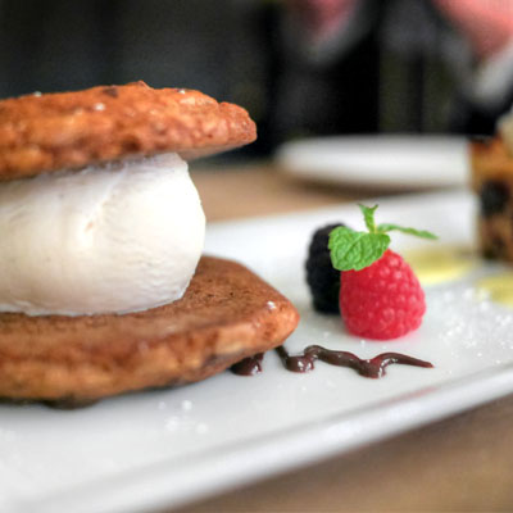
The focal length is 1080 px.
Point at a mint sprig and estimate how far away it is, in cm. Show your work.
Location: (364, 243)
Edges: (330, 254), (427, 231)
Apparent size = sqrt((427 - 330)^2 + (254 - 231)^2) = 100 px
True size ≈ 2.7 cm
Distance from the camera = focal length * true size / apparent size = 1080 * 2.7 / 100 = 29.2 cm
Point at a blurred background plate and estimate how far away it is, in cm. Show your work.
Location: (380, 160)
Edges: (277, 158), (467, 163)
Apparent size = sqrt((467 - 277)^2 + (163 - 158)^2) = 190 px
True size ≈ 10.7 cm
Distance from the camera = focal length * true size / apparent size = 1080 * 10.7 / 190 = 60.8 cm
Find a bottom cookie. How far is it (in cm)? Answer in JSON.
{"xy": [62, 341], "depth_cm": 23.3}
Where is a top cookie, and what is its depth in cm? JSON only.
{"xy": [40, 140], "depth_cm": 22.9}
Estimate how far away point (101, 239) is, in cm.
25.1
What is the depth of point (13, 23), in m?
0.816
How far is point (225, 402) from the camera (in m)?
0.236
